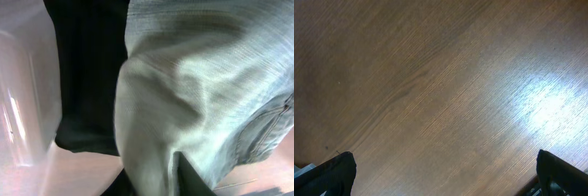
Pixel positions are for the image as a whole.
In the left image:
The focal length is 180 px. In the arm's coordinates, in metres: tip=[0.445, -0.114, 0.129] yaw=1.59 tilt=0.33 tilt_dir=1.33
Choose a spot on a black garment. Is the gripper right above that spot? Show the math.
Black garment: pixel (88, 71)
Going straight down, the gripper lands at: (122, 69)
Offset right in the image ≈ -0.036 m
Offset up in the image ≈ 0.008 m
Image right, in the arm's axes = (cos(yaw), sin(yaw)) = (cos(1.59), sin(1.59)) = (-0.019, 1.000)
Image up, in the arm's axes = (-sin(yaw), cos(yaw)) = (-1.000, -0.019)
Move = offset right × image right + offset up × image up = -0.036 × (-0.019, 1.000) + 0.008 × (-1.000, -0.019) = (-0.007, -0.036) m
Target = tip + move = (0.445, -0.114) + (-0.007, -0.036) = (0.438, -0.150) m
Distance to move = √((-0.007)² + (-0.036)²) = 0.037 m
Lined up (within 0.02 m)? 0.037 ≥ 0.02, so no
